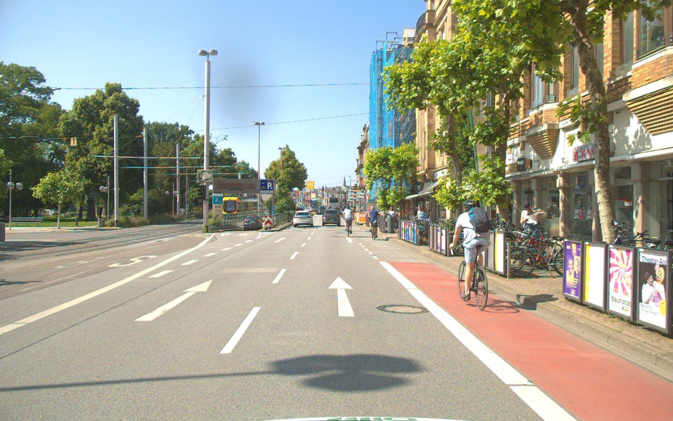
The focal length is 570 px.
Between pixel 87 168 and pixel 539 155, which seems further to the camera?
pixel 87 168

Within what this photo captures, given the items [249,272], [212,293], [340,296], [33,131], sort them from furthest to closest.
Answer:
[33,131], [249,272], [212,293], [340,296]

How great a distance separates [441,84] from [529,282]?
302 inches

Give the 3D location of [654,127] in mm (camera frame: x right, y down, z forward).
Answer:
(8021, -1958, 14543)

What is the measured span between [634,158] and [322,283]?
901cm

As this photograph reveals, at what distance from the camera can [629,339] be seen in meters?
6.79

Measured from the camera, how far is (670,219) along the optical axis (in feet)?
50.5

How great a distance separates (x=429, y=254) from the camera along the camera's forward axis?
20.3 metres

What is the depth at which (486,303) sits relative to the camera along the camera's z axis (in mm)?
10058

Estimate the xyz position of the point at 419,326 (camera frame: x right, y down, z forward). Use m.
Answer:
(1.08, 1.58, 7.88)

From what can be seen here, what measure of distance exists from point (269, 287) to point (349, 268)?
13.5ft

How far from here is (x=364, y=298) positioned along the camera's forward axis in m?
10.3

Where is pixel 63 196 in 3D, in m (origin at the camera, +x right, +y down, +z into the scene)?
(-23.91, -0.89, 48.69)

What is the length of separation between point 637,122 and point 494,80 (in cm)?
401

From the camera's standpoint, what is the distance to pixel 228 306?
31.5ft

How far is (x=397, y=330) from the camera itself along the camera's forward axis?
755 cm

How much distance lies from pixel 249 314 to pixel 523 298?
194 inches

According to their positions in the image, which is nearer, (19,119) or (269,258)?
(269,258)

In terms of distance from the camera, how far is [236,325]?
792 centimetres

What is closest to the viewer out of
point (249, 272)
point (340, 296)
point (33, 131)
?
point (340, 296)

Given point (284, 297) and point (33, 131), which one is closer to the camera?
point (284, 297)

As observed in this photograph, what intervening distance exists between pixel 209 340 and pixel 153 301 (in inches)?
151

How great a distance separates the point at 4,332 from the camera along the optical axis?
25.7 ft
